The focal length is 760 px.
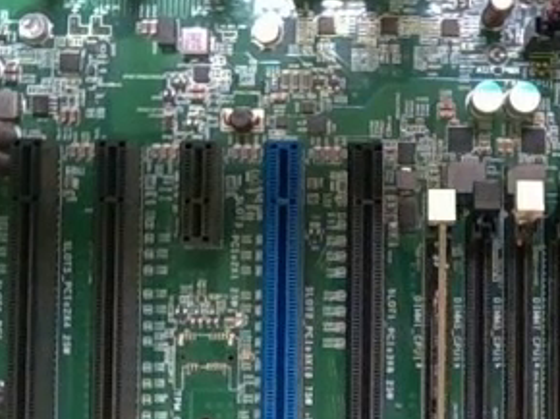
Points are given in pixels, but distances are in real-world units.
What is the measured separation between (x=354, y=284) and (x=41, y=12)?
106 millimetres

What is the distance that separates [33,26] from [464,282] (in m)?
0.127

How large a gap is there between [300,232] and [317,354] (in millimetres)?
31

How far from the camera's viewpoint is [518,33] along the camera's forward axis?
0.637ft

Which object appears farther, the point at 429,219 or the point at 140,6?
the point at 140,6

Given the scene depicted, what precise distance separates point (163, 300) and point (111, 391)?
2.5 centimetres

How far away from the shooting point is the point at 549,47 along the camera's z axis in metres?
0.188

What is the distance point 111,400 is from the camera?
193mm

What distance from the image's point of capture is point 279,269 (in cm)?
18.7

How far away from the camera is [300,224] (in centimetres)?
19.0

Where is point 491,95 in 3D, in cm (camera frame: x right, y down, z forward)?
(5.2, -2.8, 18.5)

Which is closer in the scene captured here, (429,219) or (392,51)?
(429,219)

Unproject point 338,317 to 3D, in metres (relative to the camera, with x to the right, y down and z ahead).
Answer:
(0.015, 0.027, 0.192)

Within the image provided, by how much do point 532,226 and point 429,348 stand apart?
0.040 m

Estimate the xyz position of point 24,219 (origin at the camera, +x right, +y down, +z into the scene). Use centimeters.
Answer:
(-6.1, 0.3, 19.6)

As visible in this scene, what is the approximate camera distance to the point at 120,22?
0.207 meters

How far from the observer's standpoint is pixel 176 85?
0.204m

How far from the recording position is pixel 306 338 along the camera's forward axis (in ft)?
0.632

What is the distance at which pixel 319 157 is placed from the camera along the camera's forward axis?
197 millimetres

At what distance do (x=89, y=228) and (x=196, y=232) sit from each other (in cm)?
2.9

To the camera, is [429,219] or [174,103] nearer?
[429,219]
